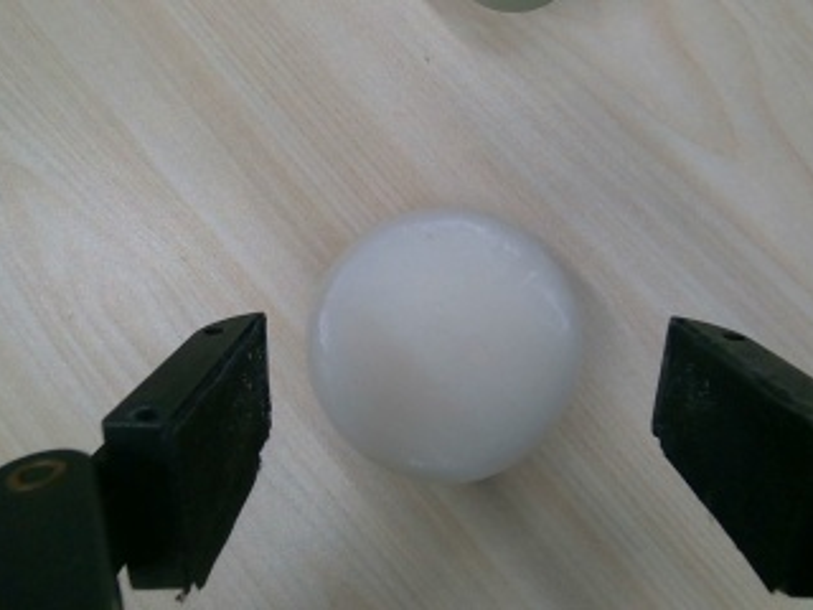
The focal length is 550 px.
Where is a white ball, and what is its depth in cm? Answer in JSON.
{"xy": [443, 357], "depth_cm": 12.5}
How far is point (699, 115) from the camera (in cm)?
16.2
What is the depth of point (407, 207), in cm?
16.2
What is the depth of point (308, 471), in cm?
15.8
